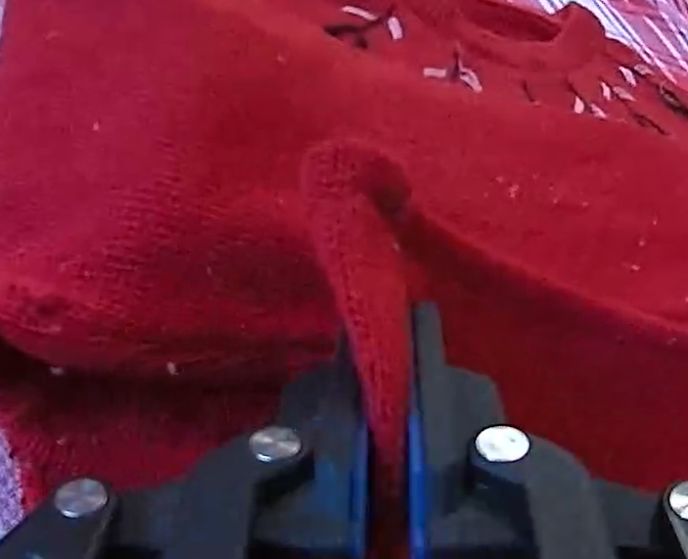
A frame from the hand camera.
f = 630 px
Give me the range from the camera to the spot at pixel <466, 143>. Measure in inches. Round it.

7 in.

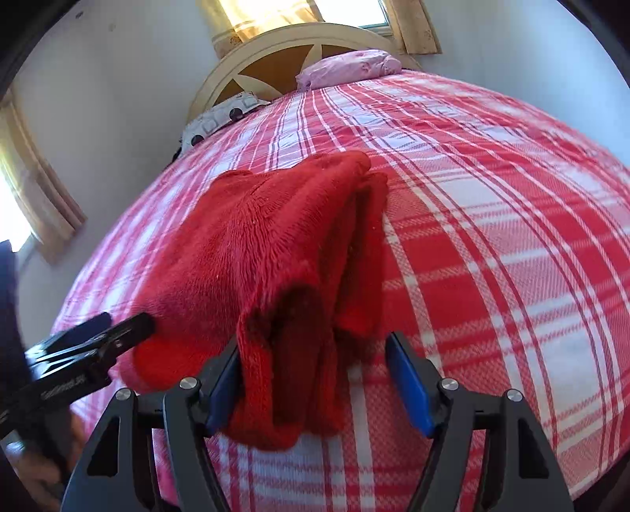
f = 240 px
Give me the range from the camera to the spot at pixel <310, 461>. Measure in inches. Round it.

4 in.

